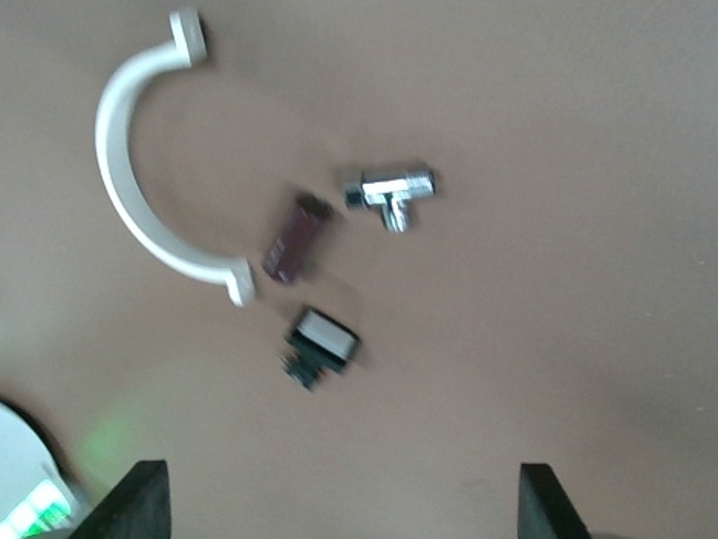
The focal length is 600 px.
Depth reading at the small brown block? Answer: The small brown block sits about 40.6 centimetres away.
Work out how far pixel (x=524, y=68) is from the camera's viewpoint. Answer: 34.6 centimetres.
Say the depth of pixel (x=176, y=34). Answer: The camera is 36.9 centimetres from pixel (x=176, y=34).
